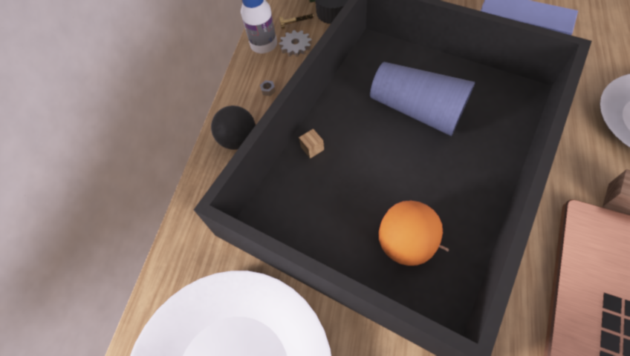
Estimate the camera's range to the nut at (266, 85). The depth is 56.9 centimetres.
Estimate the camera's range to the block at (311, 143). The depth is 49.0 centimetres.
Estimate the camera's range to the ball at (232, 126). The depth is 47.8 centimetres.
